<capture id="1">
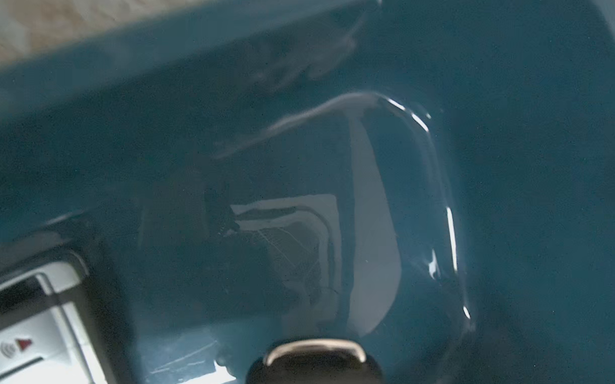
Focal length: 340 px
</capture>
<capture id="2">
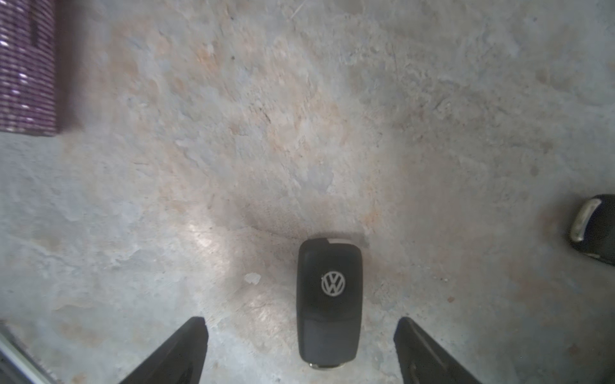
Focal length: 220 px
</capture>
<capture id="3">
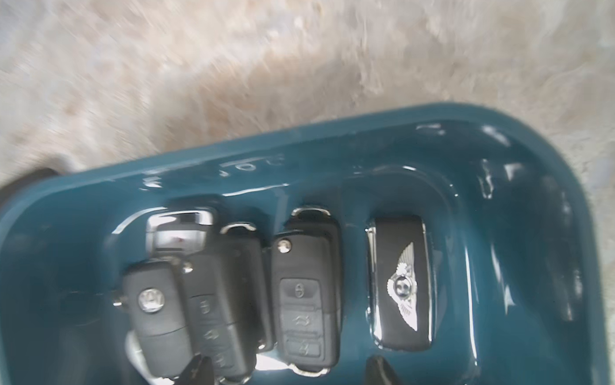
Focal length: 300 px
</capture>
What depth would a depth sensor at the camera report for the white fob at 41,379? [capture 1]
Roughly 0.091 m
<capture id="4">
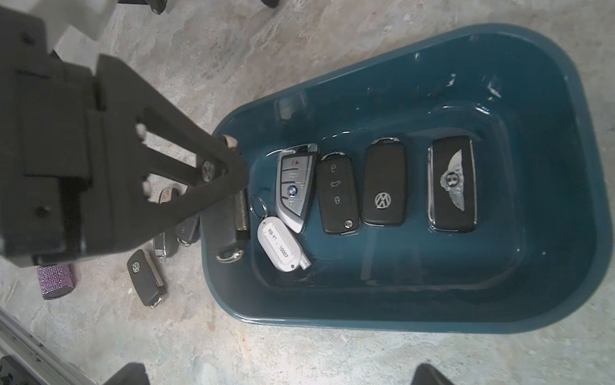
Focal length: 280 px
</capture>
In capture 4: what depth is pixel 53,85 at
Roughly 0.087 m
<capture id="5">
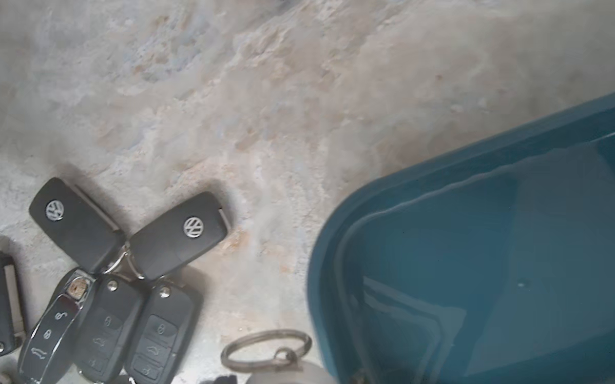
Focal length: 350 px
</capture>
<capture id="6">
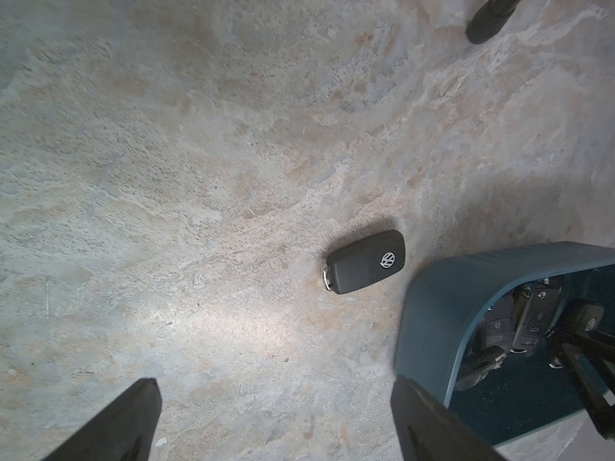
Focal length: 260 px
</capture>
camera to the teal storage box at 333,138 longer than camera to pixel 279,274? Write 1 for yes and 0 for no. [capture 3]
0
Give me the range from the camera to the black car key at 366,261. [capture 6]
Roughly 0.194 m
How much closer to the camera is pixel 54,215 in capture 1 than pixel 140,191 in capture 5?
0.145 m
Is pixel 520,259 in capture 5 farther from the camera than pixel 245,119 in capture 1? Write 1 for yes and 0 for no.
1
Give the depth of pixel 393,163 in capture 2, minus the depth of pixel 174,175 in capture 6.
-0.022 m
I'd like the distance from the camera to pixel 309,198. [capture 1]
Roughly 0.114 m
